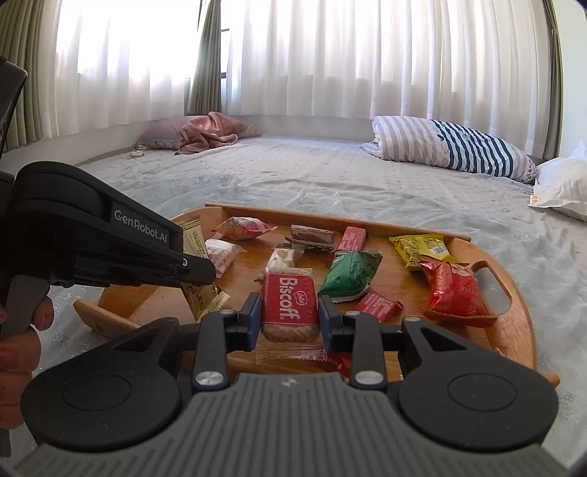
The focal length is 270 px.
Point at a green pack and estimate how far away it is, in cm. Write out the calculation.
Position in the image: (349, 275)
Opposite edges: (330, 265), (370, 284)
Span in the image = √((370 - 330)² + (284 - 265)²) = 44 px
Physical span ≈ 4.0 cm
Distance = focal length · physical span / span in the image = 270 · 4.0 / 44 = 24.5 cm
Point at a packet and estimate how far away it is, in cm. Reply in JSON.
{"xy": [200, 293], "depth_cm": 17.8}
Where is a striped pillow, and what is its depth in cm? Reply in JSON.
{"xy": [451, 146], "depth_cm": 102.7}
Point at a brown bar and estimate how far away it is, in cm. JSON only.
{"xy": [312, 235], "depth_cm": 29.9}
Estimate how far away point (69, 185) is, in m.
0.065
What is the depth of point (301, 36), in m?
1.365
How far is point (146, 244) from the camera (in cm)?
9.6
